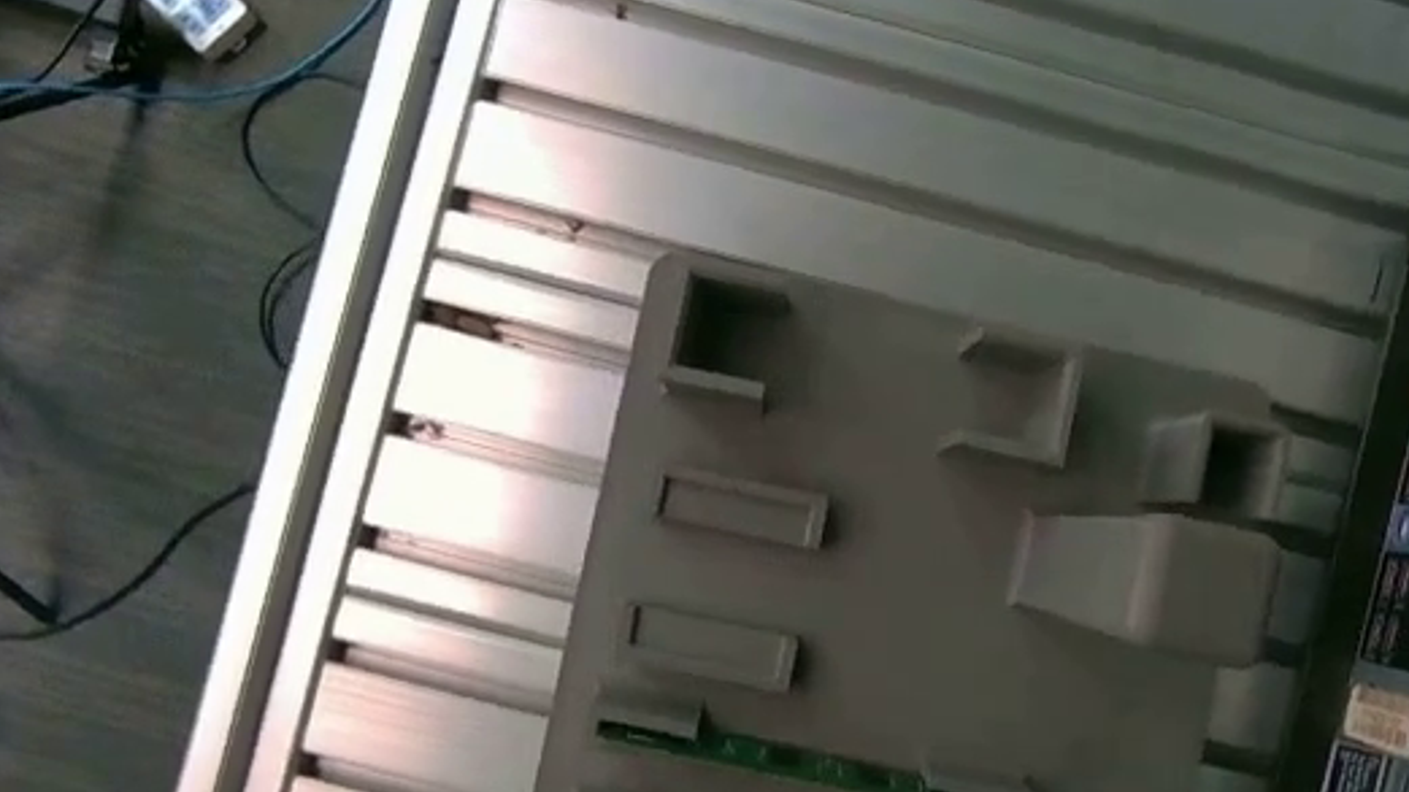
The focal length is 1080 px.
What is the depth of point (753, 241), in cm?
36.7
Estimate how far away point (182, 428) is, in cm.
117.2
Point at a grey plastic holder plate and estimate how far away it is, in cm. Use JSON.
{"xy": [834, 458], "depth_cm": 36.0}
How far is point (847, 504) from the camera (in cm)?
35.9
